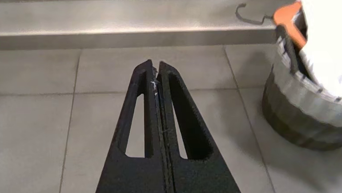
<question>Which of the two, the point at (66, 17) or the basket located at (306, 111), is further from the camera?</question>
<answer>The point at (66, 17)</answer>
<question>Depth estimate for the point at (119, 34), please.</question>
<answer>109.9cm</answer>
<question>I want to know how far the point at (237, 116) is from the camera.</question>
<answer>99.0cm</answer>
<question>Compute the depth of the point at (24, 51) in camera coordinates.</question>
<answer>109.0cm</answer>
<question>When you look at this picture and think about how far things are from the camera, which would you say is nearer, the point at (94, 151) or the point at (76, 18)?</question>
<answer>The point at (94, 151)</answer>
